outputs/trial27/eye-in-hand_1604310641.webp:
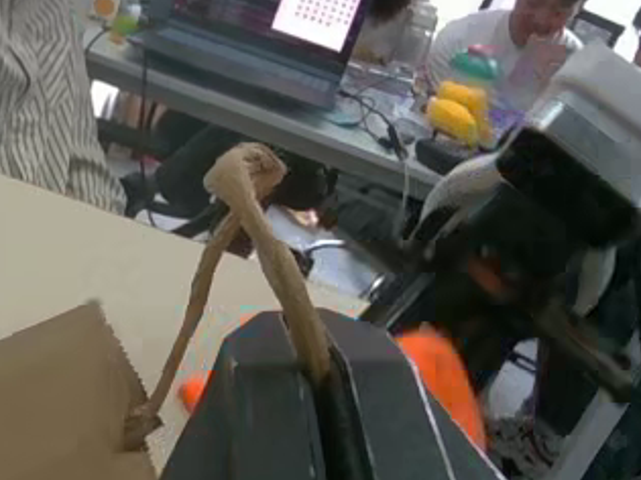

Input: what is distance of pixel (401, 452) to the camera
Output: roughly 6.7 centimetres
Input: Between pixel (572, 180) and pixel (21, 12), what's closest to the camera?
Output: pixel (572, 180)
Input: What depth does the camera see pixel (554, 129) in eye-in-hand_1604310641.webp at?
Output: roughly 23.4 centimetres
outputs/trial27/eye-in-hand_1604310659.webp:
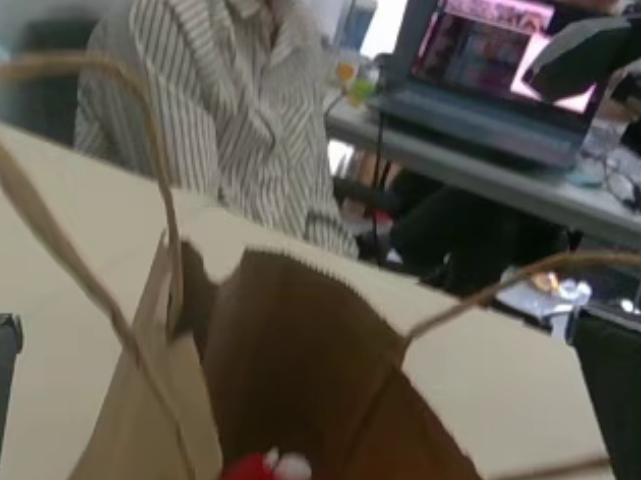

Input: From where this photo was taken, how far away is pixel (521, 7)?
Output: roughly 131.1 centimetres
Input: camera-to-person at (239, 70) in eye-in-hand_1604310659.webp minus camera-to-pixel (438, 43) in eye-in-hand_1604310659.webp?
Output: roughly -32.4 centimetres
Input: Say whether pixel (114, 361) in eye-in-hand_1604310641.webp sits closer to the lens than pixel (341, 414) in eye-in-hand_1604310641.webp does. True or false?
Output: false
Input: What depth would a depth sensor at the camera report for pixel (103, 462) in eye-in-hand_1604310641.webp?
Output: roughly 12.8 centimetres
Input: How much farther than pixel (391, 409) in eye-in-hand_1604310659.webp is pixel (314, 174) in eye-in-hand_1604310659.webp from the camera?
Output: roughly 81.0 centimetres
